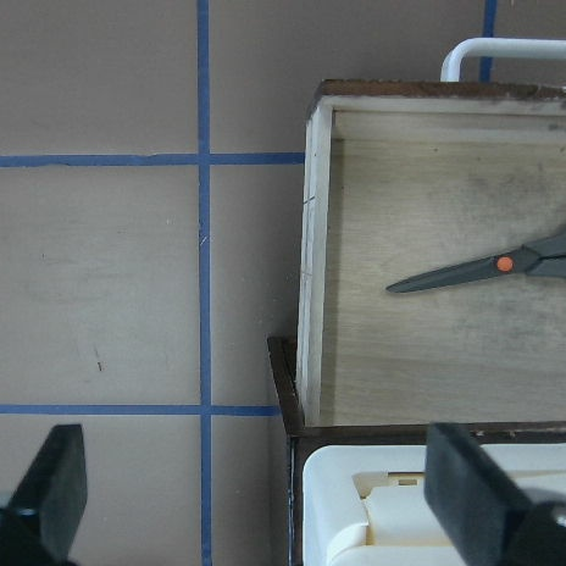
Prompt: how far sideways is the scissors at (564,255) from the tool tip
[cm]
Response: 22cm to the right

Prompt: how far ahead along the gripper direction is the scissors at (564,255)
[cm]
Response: Approx. 24cm

